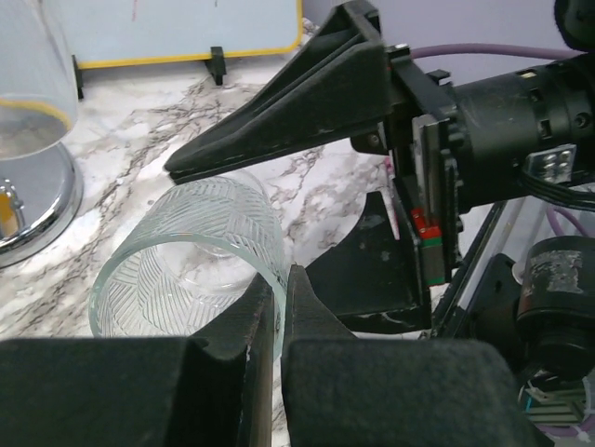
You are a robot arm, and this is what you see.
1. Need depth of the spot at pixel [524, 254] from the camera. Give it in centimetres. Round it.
Looks like 42 centimetres.
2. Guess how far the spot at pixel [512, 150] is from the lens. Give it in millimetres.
Its depth is about 144 millimetres.
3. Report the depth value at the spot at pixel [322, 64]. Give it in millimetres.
Somewhere near 148 millimetres.
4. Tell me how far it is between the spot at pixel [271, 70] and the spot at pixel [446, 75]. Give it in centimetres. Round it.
About 36 centimetres.
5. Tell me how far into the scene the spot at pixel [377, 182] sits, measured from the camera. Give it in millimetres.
The depth is 419 millimetres.
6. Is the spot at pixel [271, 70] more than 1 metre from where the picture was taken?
no
